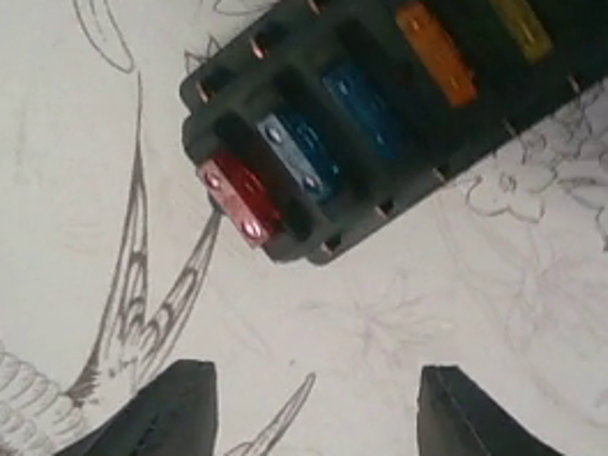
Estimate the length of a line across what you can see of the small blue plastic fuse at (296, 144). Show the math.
Real size: about 1.9 cm
Edges: (275, 114), (333, 195)
Size in pixels = sqrt((333 - 275)^2 + (195 - 114)^2) = 100 px
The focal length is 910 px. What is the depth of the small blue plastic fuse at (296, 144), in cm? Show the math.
Distance = focal length * real size / size in pixels = 910 * 1.9 / 100 = 17.3 cm
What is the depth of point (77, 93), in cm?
21.3
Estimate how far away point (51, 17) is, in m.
0.21
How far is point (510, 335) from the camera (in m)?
0.22
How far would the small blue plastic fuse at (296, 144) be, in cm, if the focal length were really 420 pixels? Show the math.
Distance = focal length * real size / size in pixels = 420 * 1.9 / 100 = 8.0 cm
